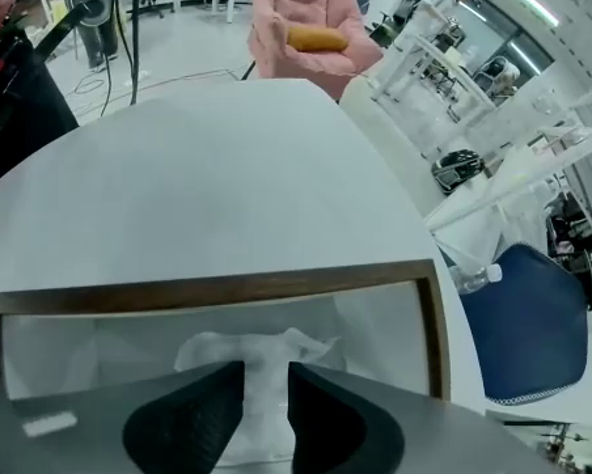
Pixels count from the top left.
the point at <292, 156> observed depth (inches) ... 8.1
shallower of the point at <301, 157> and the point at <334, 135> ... point at <301, 157>
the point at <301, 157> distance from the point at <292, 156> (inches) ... 0.4
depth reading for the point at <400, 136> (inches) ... 66.2
